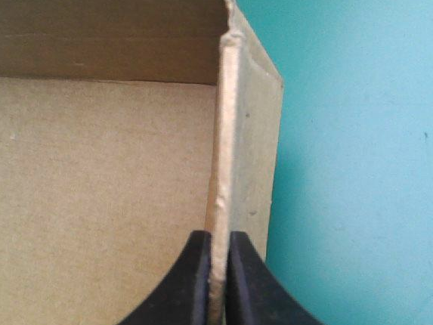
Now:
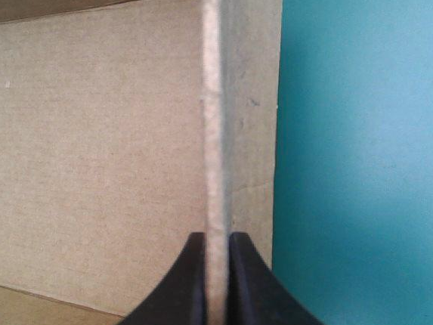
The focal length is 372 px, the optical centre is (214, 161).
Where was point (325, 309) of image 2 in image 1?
out of view
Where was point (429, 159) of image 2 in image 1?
[364, 201]
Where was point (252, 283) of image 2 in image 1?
on the gripper
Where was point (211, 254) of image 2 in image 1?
moved
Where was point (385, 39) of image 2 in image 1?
[326, 102]
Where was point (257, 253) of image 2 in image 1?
on the gripper
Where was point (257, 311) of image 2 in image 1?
on the gripper
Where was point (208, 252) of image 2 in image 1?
moved
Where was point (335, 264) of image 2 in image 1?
hidden
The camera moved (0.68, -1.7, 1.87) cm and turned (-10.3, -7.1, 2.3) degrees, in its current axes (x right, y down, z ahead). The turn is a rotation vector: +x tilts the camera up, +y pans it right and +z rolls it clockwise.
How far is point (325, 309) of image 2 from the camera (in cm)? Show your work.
Same point in image 1: out of view, so can't triangulate
Depth by eye ≈ 19.4 cm
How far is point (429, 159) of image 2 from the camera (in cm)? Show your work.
Same point in image 1: (364, 201)
Lens distortion: small
With the camera's turn undone = (364, 201) rotated by (10.3, 7.1, -2.3) degrees = (421, 127)
Disparity in y = 127 - 159 = -32 px
Pixels from centre = 127 - 161 = -34 px
Depth = (focal length × move down - pixels from centre × move ahead) / disparity = (372 × (-1.7) - (-34) × 1.87) / (-32) = (-632.4 - (-63.58)) / (-32) = -568.82 / (-32) = 17.8 cm
